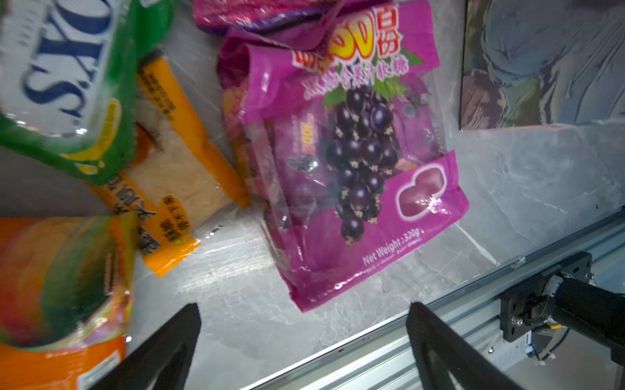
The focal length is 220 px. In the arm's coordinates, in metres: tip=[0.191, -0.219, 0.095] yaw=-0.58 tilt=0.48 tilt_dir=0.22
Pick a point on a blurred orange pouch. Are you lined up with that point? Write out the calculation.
Blurred orange pouch: at (61, 280)
Going straight down, the gripper lands at: (287, 288)
Gap right in the picture ~ -0.106 m
Gap up in the picture ~ 0.008 m
Picture right, in the arm's axes = (cos(yaw), sin(yaw)) = (cos(-0.58), sin(-0.58)) = (0.836, -0.548)
Picture up, in the arm's axes = (-sin(yaw), cos(yaw)) = (0.548, 0.836)
Move = gap right * picture right + gap up * picture up = -0.106 * (0.836, -0.548) + 0.008 * (0.548, 0.836) = (-0.084, 0.065) m
Target = tip + move = (0.191, -0.219) + (-0.084, 0.065) = (0.107, -0.154) m
Length of the move = sqrt((-0.084)**2 + 0.065**2) = 0.106 m
Lined up (within 0.02 m)? 0.106 >= 0.02, so no
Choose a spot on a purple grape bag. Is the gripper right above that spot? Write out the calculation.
Purple grape bag: at (355, 175)
Going straight down, the gripper lands at: (287, 288)
Gap right in the picture ~ 0.040 m
Gap up in the picture ~ 0.055 m
Picture right, in the arm's axes = (cos(yaw), sin(yaw)) = (cos(-0.58), sin(-0.58)) = (0.836, -0.548)
Picture up, in the arm's axes = (-sin(yaw), cos(yaw)) = (0.548, 0.836)
Move = gap right * picture right + gap up * picture up = 0.040 * (0.836, -0.548) + 0.055 * (0.548, 0.836) = (0.064, 0.024) m
Target = tip + move = (0.191, -0.219) + (0.064, 0.024) = (0.255, -0.195) m
Length of the move = sqrt(0.064**2 + 0.024**2) = 0.068 m
Lined up (within 0.02 m)? 0.068 >= 0.02, so no
